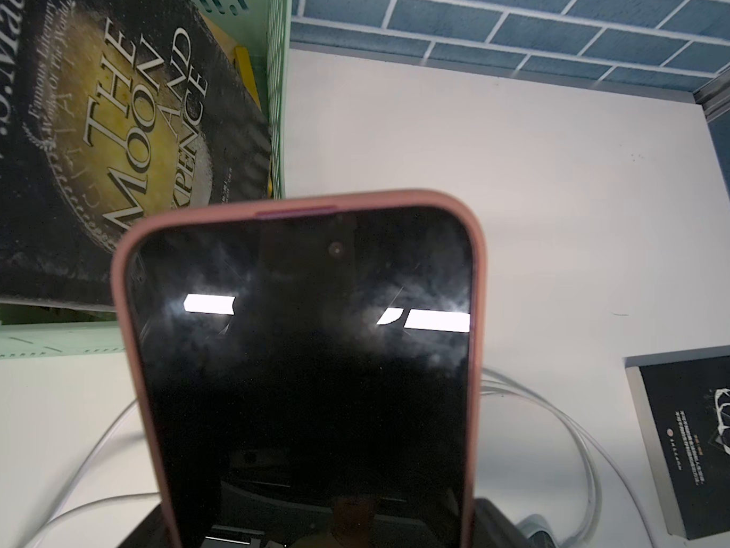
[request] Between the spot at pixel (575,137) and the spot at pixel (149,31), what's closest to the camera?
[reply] spot at pixel (149,31)
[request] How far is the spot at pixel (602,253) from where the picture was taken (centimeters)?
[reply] 43.0
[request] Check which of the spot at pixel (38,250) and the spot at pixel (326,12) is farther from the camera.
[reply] spot at pixel (326,12)
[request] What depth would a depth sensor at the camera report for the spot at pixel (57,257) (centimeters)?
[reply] 11.7
